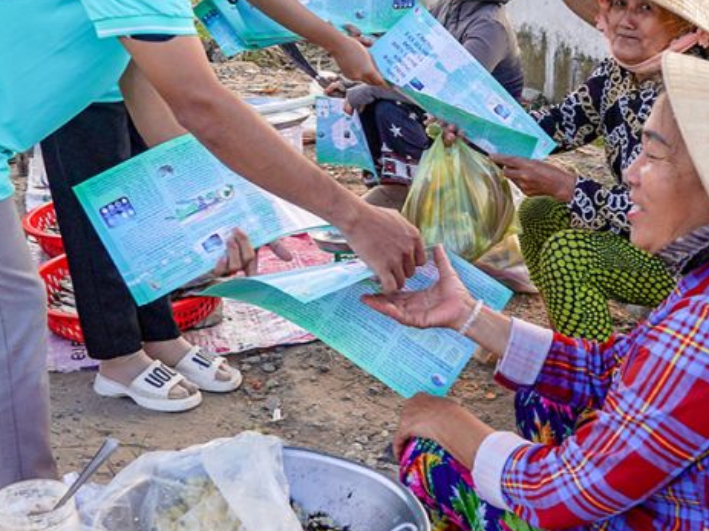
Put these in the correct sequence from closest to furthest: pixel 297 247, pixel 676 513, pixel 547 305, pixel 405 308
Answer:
pixel 676 513, pixel 405 308, pixel 547 305, pixel 297 247

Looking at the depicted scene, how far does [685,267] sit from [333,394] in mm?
1971

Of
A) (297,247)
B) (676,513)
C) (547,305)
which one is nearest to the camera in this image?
(676,513)

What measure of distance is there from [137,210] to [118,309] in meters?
1.22

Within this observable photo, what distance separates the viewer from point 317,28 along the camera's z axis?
3.13 meters

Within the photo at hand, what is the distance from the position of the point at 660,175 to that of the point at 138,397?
83.7 inches

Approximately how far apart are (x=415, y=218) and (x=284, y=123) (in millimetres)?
783

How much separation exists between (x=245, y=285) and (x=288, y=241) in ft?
7.30

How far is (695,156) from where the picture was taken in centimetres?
152

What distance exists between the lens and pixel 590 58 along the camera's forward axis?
17.3 ft

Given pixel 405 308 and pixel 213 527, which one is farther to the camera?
pixel 405 308

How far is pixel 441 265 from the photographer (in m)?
2.00

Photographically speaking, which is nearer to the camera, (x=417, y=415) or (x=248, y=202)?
(x=417, y=415)

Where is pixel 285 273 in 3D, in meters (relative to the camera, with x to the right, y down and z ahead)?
(-0.13, 0.01, 2.08)

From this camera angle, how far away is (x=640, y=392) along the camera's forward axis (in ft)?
5.02

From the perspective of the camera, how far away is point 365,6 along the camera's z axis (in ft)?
12.5

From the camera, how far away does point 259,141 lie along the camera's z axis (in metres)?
1.89

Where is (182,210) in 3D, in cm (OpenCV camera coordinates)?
(-35, -11, 217)

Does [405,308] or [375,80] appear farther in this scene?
[375,80]

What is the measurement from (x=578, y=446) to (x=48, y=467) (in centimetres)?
139

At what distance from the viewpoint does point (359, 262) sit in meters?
2.01

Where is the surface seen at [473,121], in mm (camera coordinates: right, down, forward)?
(337, -409, 3026)

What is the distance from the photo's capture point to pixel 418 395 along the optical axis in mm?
1926
